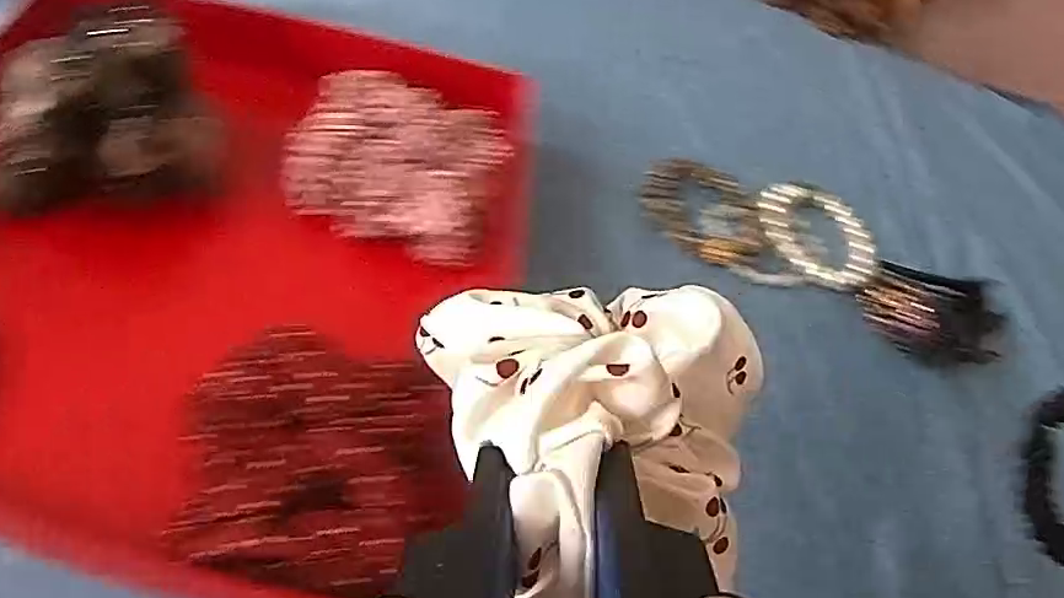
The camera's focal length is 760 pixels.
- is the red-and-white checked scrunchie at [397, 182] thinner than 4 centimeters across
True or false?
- false
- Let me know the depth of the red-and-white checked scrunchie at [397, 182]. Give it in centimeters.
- ~26.8 centimeters
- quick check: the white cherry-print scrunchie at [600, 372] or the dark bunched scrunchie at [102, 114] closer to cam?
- the white cherry-print scrunchie
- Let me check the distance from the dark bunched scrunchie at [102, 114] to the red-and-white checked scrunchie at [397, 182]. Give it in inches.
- ~4.4 inches
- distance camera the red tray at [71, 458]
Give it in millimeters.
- ~192 millimeters
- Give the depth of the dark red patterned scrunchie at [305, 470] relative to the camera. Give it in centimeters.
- ~18.9 centimeters
